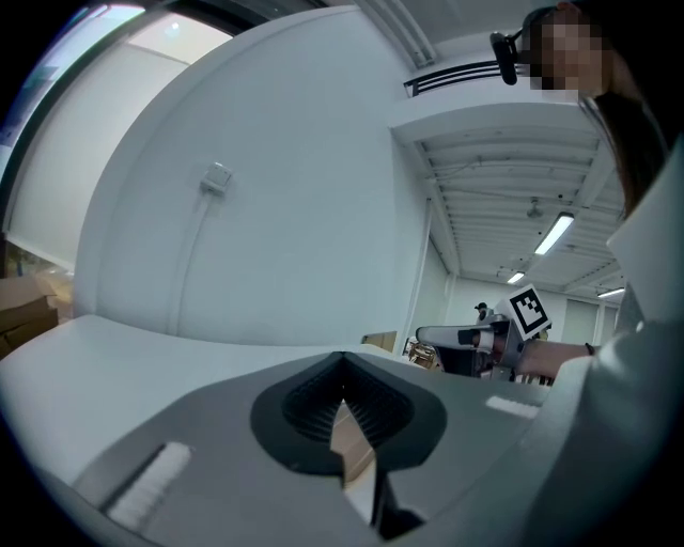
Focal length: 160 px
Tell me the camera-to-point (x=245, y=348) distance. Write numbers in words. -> Forty-four centimetres
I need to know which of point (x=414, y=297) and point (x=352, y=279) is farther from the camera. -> Point (x=414, y=297)
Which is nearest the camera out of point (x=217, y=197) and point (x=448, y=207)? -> Point (x=217, y=197)
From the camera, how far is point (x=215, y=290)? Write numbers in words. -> Forty-six centimetres
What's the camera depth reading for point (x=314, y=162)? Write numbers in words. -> Sixty-seven centimetres
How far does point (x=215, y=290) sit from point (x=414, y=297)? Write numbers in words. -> One hundred eighty-nine centimetres
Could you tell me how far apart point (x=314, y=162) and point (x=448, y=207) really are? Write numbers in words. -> Two hundred fifty-nine centimetres
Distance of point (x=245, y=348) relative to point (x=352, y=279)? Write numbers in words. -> Sixty-seven centimetres
